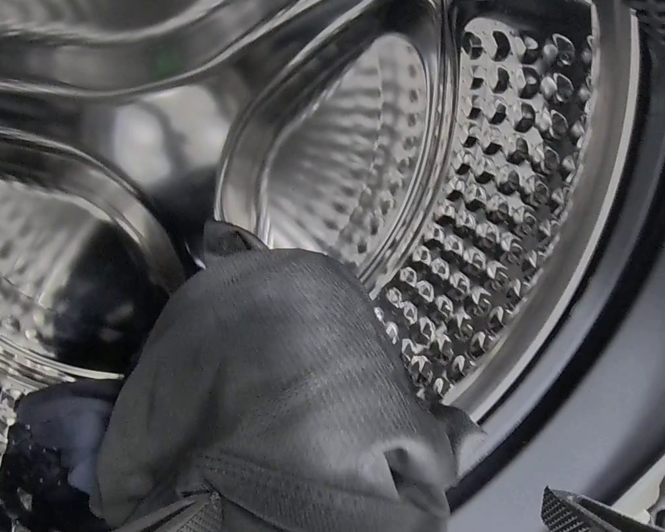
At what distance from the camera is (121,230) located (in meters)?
0.242

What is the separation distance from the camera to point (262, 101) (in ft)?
0.791

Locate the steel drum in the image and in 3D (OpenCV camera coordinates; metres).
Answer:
(135, 80), at (-0.131, -0.125, 0.204)

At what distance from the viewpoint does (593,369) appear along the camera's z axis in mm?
111

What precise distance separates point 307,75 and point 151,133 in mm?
120

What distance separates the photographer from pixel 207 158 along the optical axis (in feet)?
0.792

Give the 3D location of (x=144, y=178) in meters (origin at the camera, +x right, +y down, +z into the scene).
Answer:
(-0.134, -0.065, 0.233)

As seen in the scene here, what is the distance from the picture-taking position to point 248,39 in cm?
21.8

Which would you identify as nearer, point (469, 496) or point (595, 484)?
point (595, 484)

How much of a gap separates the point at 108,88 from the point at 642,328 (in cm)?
31.4

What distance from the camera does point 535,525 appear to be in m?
0.105

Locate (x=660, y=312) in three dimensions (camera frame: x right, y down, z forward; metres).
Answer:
(0.115, 0.012, 0.088)

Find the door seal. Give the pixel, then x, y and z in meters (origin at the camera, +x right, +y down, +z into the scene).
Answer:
[535,431], at (0.092, 0.073, 0.127)

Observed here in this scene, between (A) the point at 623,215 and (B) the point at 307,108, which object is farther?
(B) the point at 307,108

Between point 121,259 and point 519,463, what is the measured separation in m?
0.305

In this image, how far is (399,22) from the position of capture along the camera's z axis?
26.6 cm

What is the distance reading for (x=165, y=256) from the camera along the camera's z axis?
25.7 cm

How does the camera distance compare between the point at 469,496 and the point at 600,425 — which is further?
the point at 469,496

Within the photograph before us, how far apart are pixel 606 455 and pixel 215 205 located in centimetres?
27.8
